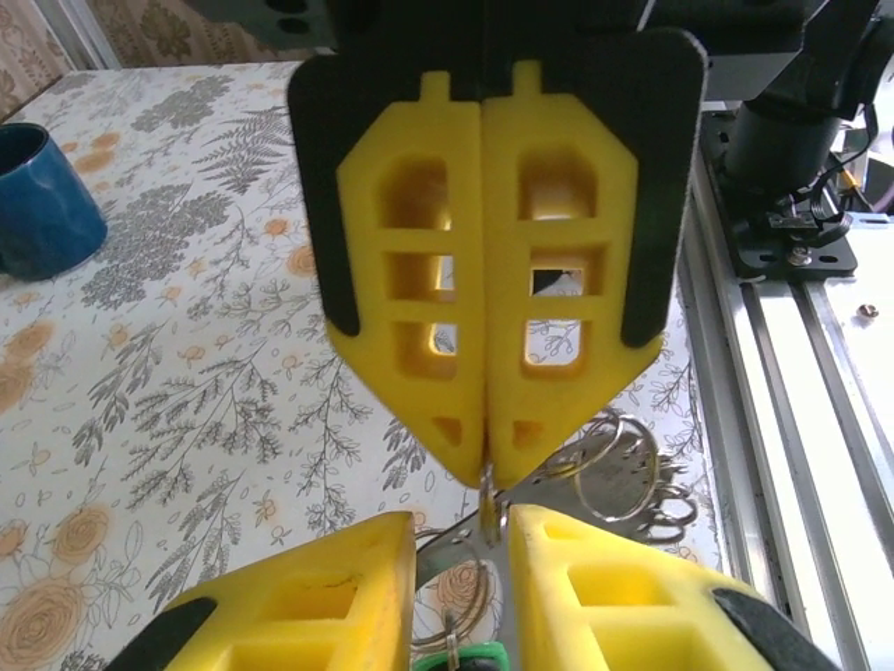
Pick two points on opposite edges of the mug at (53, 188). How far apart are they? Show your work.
Real span: about 9.9 cm
Opposite edges: (53, 141), (53, 276)
Span in the image = 276 - 141 = 135 px
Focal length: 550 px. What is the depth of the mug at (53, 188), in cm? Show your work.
Depth = focal length * real span / span in the image = 550 * 9.9 / 135 = 40.3 cm
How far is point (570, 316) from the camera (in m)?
0.076
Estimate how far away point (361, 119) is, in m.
0.071
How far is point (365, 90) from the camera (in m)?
0.070
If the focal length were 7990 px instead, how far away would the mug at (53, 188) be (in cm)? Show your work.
Depth = focal length * real span / span in the image = 7990 * 9.9 / 135 = 585.9 cm
